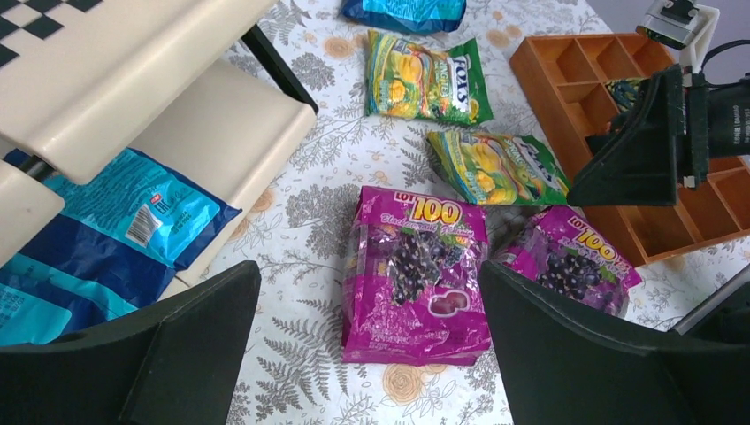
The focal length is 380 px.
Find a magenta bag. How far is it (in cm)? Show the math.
Location: (415, 320)
Edge pixels: (416, 365), (419, 194)
Size in pixels = √((419 − 416)² + (365 − 194)²) = 171 px
True size ≈ 16.0 cm
Depth = focal length × true size ÷ size in pixels = 380 × 16.0 ÷ 171 = 35.6 cm
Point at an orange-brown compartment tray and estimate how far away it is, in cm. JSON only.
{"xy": [563, 65], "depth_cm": 59.2}
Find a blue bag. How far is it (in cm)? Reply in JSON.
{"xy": [45, 312], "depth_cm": 25.9}
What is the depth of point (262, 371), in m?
0.35
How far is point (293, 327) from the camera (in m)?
0.37
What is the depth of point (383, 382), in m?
0.37
